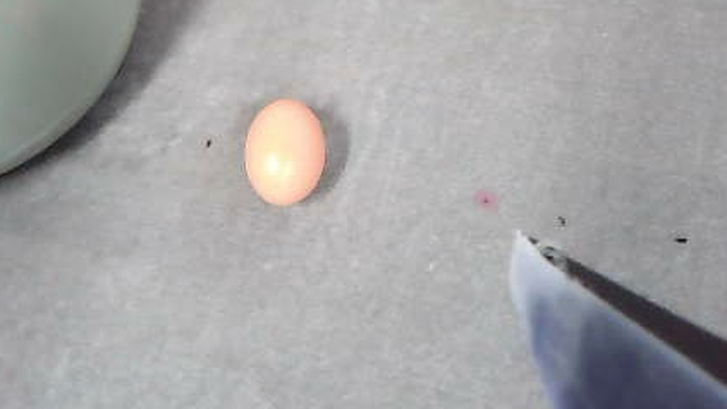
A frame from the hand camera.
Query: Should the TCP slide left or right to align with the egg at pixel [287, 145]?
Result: From the hand's current position, the egg at pixel [287, 145] is to the right.
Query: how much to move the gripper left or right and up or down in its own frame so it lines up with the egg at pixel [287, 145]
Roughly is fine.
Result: The alignment correction needed for the egg at pixel [287, 145] in gripper coordinates is 1 centimeter to the right and 9 centimeters down.
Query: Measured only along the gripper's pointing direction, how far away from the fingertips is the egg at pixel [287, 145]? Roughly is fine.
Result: In the gripper's forward direction, the gap from the tips to the egg at pixel [287, 145] measures 26 centimeters.
